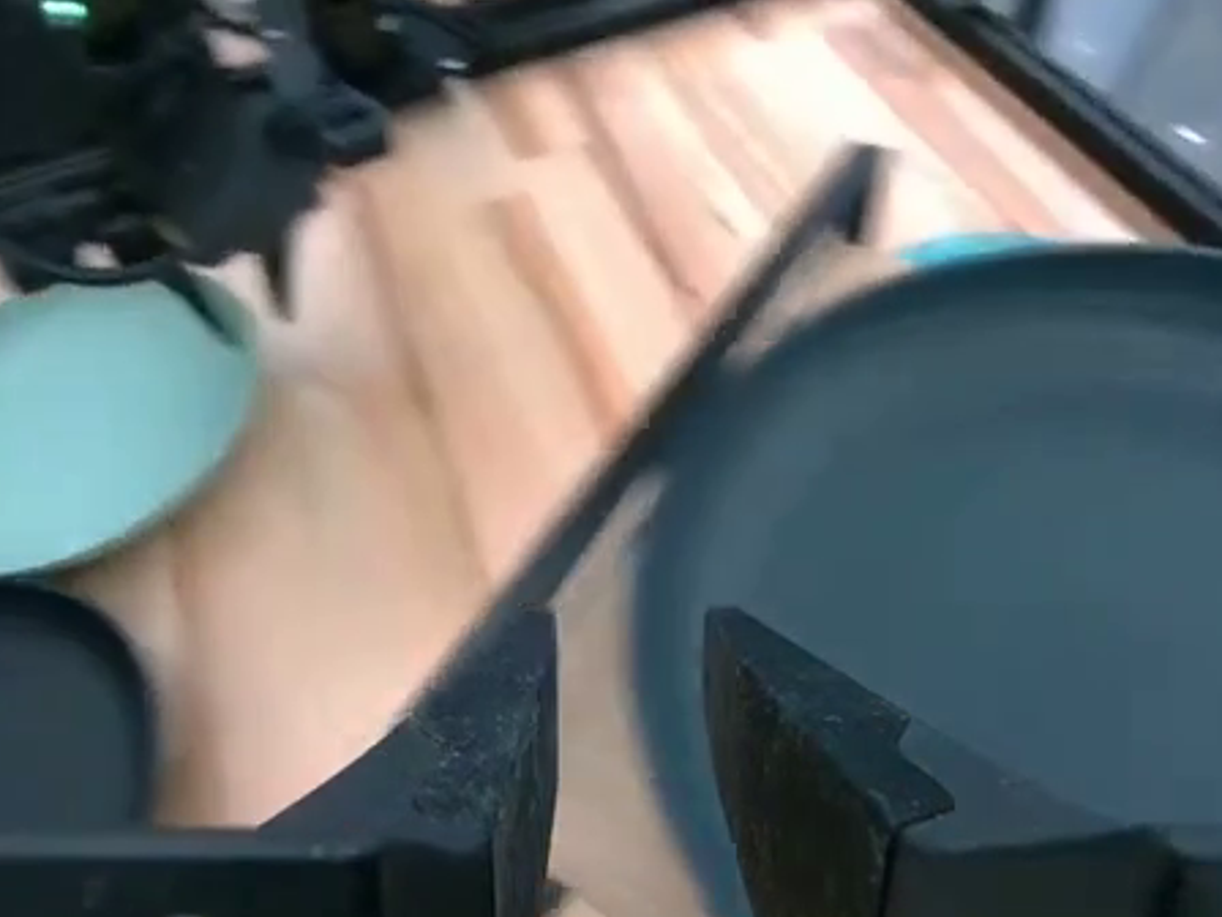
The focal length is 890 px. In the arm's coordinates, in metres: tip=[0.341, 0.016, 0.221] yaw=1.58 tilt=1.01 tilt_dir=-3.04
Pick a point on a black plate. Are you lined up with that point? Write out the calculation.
Black plate: pixel (1056, 484)
Spot straight below the gripper: (664, 794)
Error right in the picture ≈ 0.089 m
Error up in the picture ≈ 0.066 m
Picture right, in the arm's axes = (cos(yaw), sin(yaw)) = (cos(1.58), sin(1.58)) = (-0.009, 1.000)
Picture up, in the arm's axes = (-sin(yaw), cos(yaw)) = (-1.000, -0.009)
Move = error right × picture right + error up × picture up = 0.089 × (-0.009, 1.000) + 0.066 × (-1.000, -0.009) = (-0.067, 0.088) m
Goal = tip + move = (0.341, 0.016) + (-0.067, 0.088) = (0.274, 0.104) m
Distance to move = √((-0.067)² + 0.088²) = 0.111 m
Lined up (within 0.02 m)? 0.111 ≥ 0.02, so no
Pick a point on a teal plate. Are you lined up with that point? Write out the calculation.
Teal plate: pixel (66, 418)
Spot straight below the gripper: (664, 794)
Error right in the picture ≈ -0.296 m
Error up in the picture ≈ 0.250 m
Picture right, in the arm's axes = (cos(yaw), sin(yaw)) = (cos(1.58), sin(1.58)) = (-0.009, 1.000)
Picture up, in the arm's axes = (-sin(yaw), cos(yaw)) = (-1.000, -0.009)
Move = error right × picture right + error up × picture up = -0.296 × (-0.009, 1.000) + 0.250 × (-1.000, -0.009) = (-0.247, -0.298) m
Goal = tip + move = (0.341, 0.016) + (-0.247, -0.298) = (0.094, -0.282) m
Distance to move = √((-0.247)² + (-0.298)²) = 0.387 m
Lined up (within 0.02 m)? 0.387 ≥ 0.02, so no
